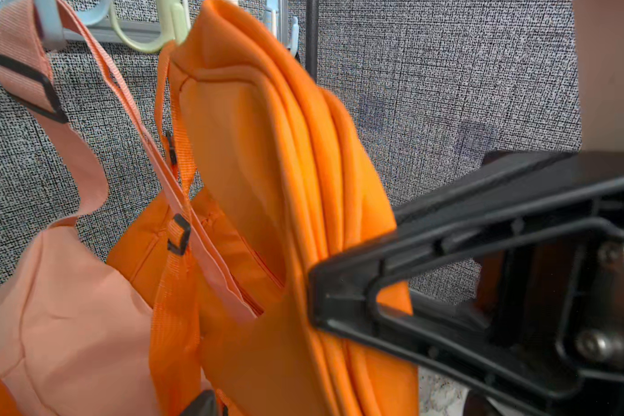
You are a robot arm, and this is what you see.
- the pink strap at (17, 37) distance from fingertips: 198 millimeters
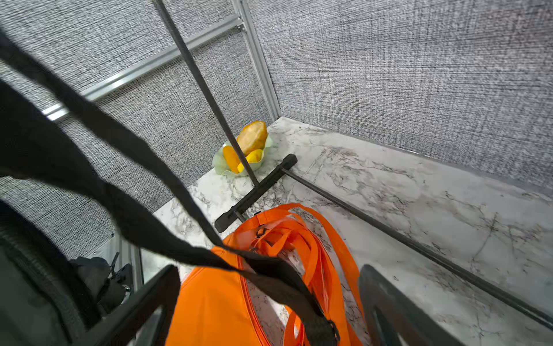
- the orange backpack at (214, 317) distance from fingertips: 306 millimeters
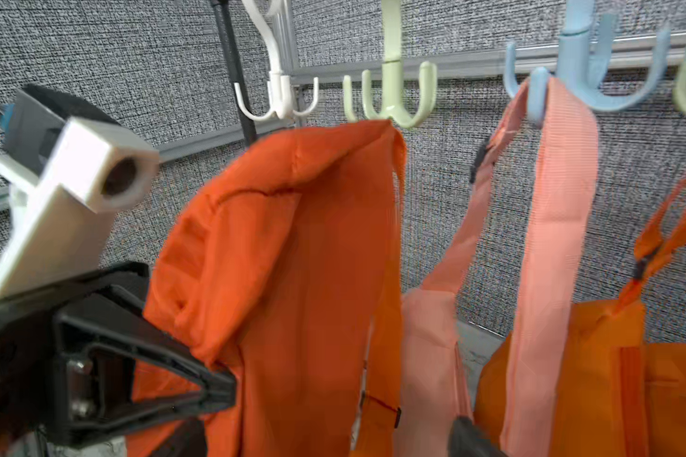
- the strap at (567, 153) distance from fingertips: 186 millimeters
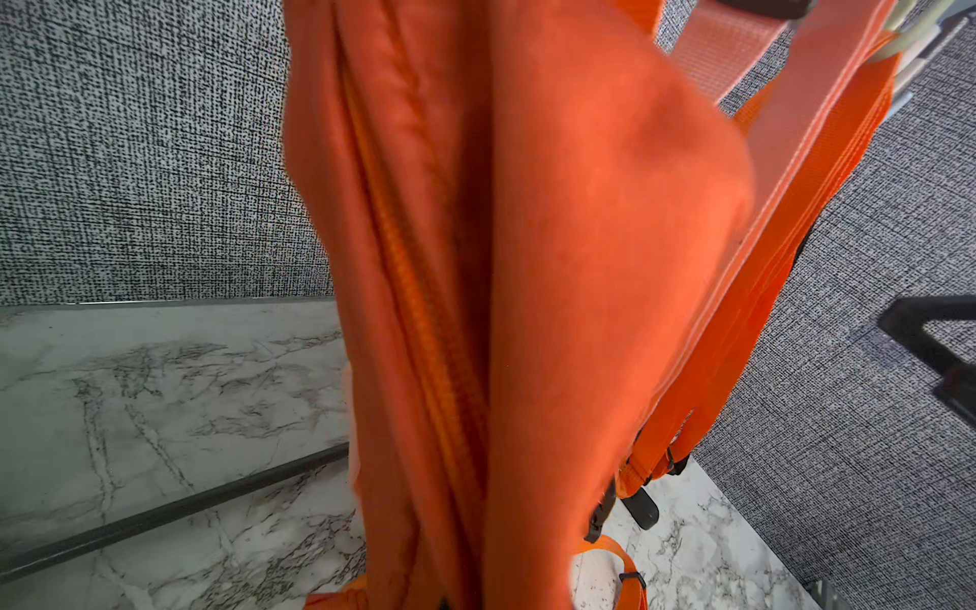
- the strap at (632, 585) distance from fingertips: 406 millimeters
